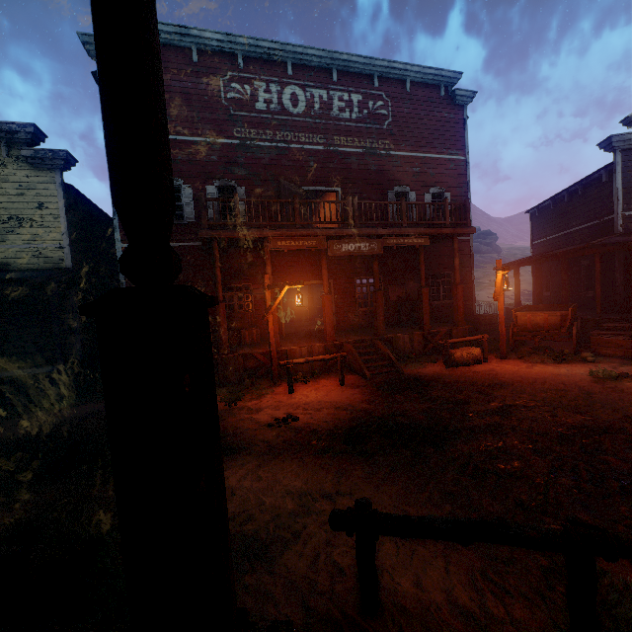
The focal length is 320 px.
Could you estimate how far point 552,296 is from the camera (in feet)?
61.0

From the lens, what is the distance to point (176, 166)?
39.4ft

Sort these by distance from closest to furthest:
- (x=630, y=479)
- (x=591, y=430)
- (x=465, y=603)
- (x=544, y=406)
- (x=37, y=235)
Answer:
(x=465, y=603), (x=630, y=479), (x=591, y=430), (x=544, y=406), (x=37, y=235)

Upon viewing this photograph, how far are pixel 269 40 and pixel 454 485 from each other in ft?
52.5

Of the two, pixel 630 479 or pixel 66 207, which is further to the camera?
pixel 66 207

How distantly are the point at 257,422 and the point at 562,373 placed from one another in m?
8.30

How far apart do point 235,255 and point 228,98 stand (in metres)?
6.18

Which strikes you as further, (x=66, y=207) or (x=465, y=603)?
(x=66, y=207)

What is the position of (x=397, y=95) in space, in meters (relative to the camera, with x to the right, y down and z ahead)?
(3.79, -10.27, 14.71)

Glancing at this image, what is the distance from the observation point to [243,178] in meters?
12.8

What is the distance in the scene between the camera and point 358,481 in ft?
14.4

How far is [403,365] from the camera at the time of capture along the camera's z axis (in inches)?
420

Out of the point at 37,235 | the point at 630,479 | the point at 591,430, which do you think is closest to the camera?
the point at 630,479

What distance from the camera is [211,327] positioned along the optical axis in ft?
41.4

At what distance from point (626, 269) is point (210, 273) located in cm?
1708

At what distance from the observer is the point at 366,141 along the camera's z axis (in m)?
14.3

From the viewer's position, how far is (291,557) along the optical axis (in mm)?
3188

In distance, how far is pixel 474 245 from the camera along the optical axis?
2328 inches

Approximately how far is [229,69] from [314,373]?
12311 millimetres

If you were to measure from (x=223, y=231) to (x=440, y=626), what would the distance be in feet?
30.8

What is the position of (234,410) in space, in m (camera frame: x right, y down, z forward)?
(-1.98, 2.30, 7.69)

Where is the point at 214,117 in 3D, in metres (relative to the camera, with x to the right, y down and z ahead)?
(-3.97, -7.80, 12.38)

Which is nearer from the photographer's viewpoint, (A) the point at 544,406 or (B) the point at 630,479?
(B) the point at 630,479
